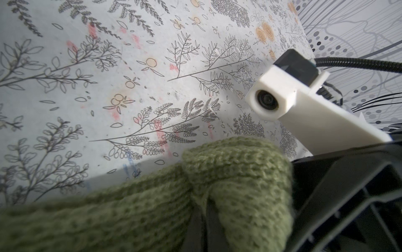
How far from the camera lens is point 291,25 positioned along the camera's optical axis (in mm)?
383

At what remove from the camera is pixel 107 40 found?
0.340 ft

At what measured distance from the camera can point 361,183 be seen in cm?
6.2

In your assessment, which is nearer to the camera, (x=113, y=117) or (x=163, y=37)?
(x=113, y=117)

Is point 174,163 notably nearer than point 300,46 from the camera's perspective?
Yes

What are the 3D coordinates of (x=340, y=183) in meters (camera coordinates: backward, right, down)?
(-0.069, 0.067, 0.026)

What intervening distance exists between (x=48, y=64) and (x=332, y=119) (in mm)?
177

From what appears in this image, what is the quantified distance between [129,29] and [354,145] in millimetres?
182

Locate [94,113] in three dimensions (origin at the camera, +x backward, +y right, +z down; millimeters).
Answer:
(-89, -68, -8)

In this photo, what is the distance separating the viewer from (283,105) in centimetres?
10.0

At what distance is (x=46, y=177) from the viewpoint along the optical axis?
2.80 inches

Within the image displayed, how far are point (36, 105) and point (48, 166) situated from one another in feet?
0.103

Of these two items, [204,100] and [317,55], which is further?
[317,55]

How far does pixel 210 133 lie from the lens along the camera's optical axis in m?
0.137

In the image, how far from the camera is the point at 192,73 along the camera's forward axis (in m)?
0.142

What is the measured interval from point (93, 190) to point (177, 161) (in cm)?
5.3

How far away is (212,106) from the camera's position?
0.147 m
